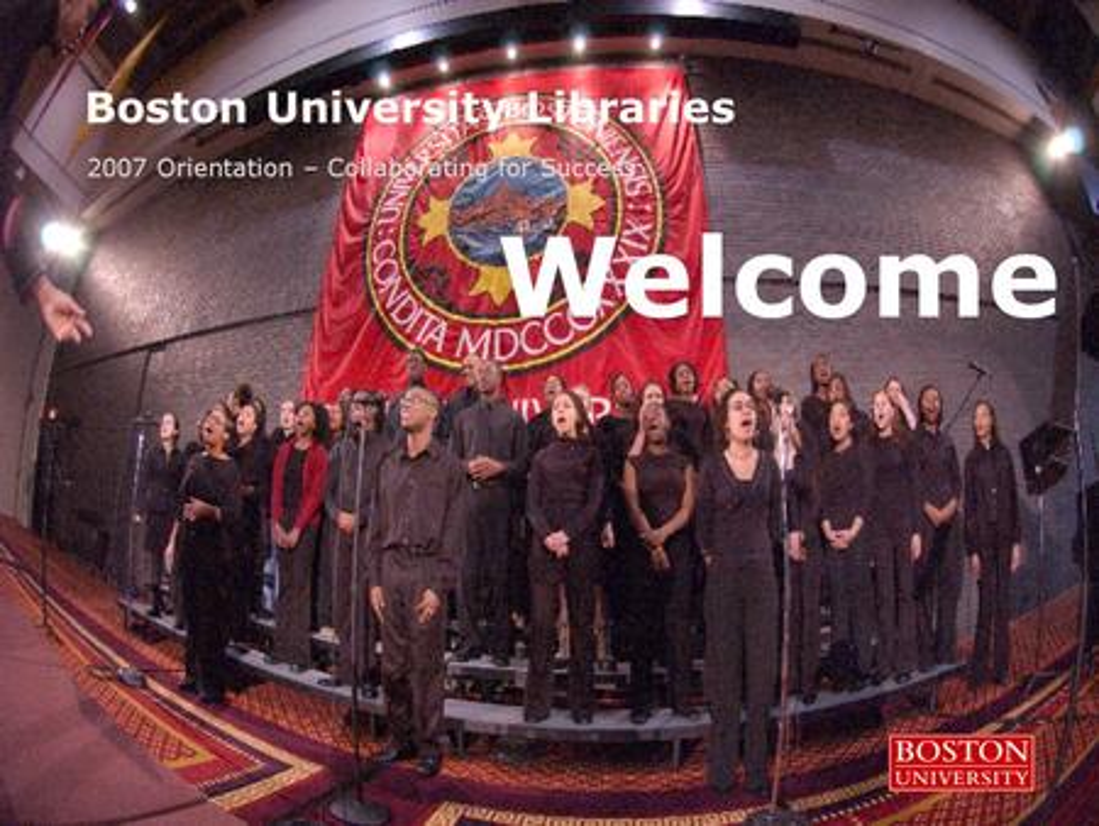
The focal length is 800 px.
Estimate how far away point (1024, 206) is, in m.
3.924
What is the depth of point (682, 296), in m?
3.811
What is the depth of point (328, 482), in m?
3.496
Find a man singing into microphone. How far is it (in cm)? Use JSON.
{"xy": [416, 577], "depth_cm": 367.8}
